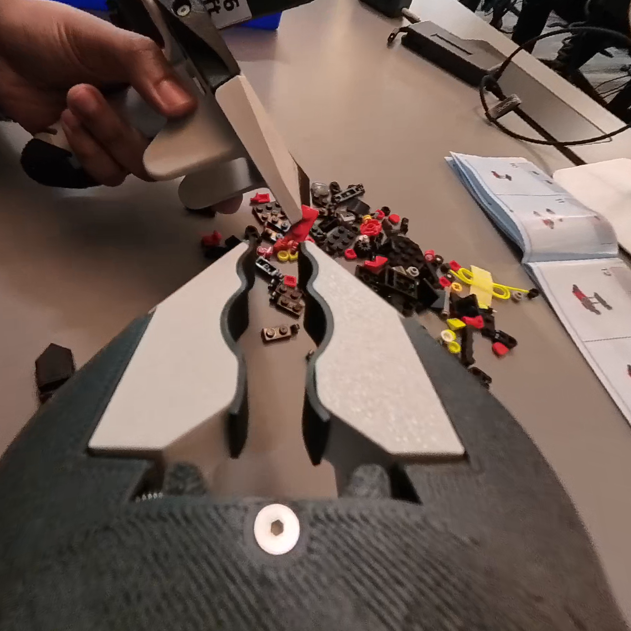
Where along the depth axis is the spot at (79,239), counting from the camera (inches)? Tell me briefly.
It's 8.3 inches away.
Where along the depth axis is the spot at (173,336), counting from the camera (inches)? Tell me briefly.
It's 3.3 inches away.
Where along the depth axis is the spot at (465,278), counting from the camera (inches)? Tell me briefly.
It's 11.0 inches away.
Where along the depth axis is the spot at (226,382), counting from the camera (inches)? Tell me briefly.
It's 3.0 inches away.
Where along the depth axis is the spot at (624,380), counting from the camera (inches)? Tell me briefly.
It's 10.8 inches away.
